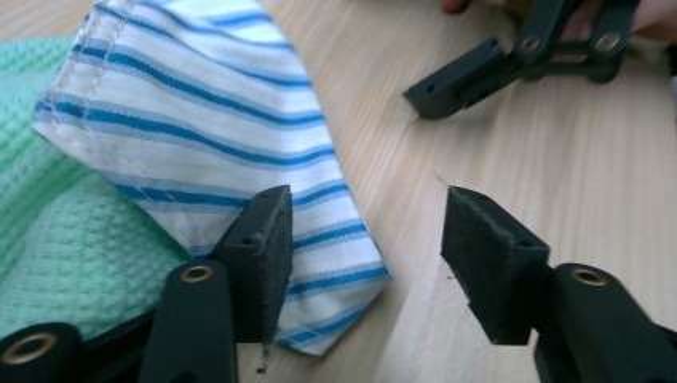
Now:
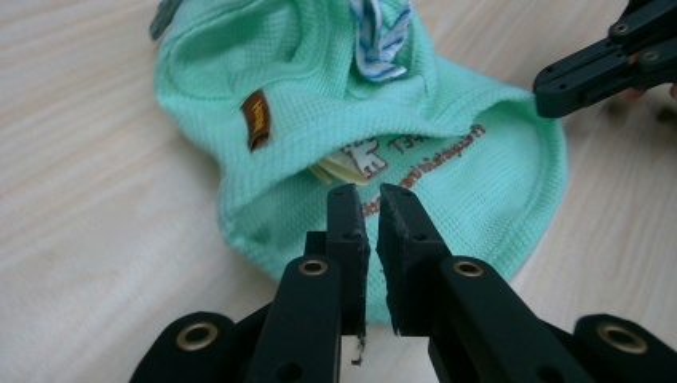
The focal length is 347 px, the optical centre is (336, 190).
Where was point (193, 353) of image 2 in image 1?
on the gripper
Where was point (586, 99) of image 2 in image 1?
moved
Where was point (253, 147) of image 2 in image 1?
out of view
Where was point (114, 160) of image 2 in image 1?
out of view
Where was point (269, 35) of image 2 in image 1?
out of view
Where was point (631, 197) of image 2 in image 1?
[542, 176]
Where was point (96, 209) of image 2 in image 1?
out of view
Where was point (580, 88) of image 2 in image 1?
moved
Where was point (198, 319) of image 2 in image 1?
on the gripper
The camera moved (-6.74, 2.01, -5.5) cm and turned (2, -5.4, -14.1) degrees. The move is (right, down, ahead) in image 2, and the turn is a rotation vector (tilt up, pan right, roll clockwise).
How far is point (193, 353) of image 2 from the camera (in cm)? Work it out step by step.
In image 1: it moves with the camera, so can't triangulate
Depth: about 5.4 cm
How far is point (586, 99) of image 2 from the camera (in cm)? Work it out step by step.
In image 1: it moved, so can't triangulate
Depth: about 17.5 cm
